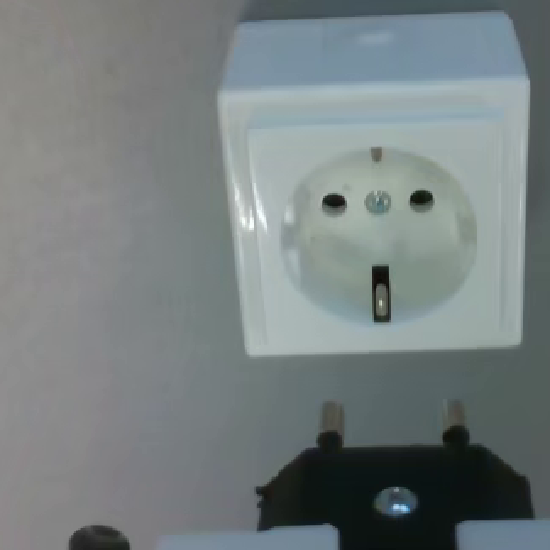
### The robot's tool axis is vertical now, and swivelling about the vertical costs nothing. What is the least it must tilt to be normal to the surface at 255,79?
87°

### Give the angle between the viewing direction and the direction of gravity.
29°

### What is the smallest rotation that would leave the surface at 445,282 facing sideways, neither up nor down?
24°

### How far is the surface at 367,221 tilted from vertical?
89°

